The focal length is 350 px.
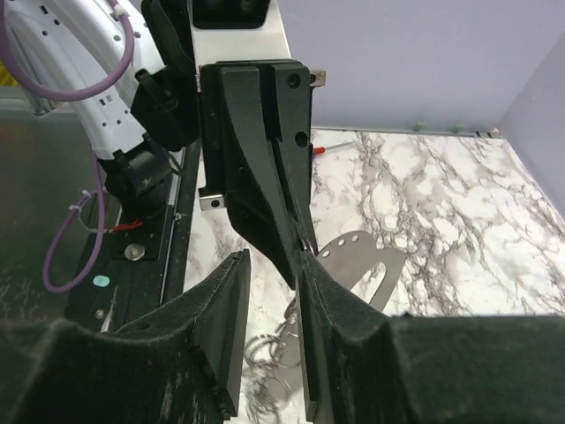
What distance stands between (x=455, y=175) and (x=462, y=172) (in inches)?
0.80

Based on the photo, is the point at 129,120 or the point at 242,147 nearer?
the point at 242,147

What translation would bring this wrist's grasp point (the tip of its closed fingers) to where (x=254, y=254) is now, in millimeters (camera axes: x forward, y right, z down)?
(409, -43, 45)

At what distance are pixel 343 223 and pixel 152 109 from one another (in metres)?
0.391

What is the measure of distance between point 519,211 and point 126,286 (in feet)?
2.371

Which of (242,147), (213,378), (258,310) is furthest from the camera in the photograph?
(258,310)

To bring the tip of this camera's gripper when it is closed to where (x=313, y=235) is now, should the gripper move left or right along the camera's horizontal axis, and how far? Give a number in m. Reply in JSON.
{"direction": "right", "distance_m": 0.021}

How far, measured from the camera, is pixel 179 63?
0.842 ft

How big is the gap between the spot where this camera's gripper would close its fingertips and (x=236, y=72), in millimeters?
103

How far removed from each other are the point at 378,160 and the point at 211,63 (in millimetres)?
577

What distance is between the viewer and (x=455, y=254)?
0.595m

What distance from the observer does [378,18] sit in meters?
0.644

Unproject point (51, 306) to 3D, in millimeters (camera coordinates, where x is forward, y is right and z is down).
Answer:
(472, -322, 127)

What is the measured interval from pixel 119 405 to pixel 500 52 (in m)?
0.896

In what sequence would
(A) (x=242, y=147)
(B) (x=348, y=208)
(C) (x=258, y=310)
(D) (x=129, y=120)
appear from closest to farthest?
(A) (x=242, y=147) → (D) (x=129, y=120) → (C) (x=258, y=310) → (B) (x=348, y=208)

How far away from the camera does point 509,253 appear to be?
0.609 metres

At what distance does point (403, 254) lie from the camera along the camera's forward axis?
1.906 feet

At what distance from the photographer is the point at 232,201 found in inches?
8.95

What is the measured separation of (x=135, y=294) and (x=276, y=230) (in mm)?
392

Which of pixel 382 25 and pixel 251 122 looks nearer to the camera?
pixel 251 122

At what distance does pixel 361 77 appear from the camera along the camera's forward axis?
73.8 centimetres

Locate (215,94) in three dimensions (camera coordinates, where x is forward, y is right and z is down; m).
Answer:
(0.197, -0.040, -0.069)

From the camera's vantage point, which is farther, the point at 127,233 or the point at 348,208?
the point at 348,208

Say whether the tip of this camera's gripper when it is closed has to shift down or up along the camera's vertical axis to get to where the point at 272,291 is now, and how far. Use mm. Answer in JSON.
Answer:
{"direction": "down", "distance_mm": 97}

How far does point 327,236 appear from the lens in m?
0.592

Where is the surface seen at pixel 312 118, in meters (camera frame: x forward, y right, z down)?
(0.816, 0.065, -0.226)

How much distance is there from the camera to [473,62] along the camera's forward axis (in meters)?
0.727
